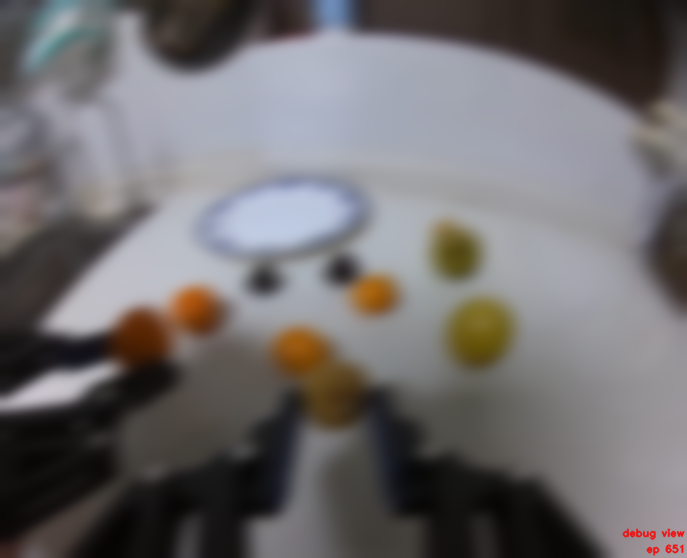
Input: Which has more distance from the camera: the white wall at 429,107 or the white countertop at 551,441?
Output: The white wall
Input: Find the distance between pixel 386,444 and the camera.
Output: 0.077 m
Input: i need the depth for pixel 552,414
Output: 0.163 m
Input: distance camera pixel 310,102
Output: 0.394 m
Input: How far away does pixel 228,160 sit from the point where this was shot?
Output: 0.472 m
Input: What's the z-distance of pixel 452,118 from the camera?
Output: 0.370 m
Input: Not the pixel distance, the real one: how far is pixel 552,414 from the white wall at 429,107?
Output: 0.396 m
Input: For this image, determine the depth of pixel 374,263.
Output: 0.300 m
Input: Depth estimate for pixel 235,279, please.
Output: 0.284 m
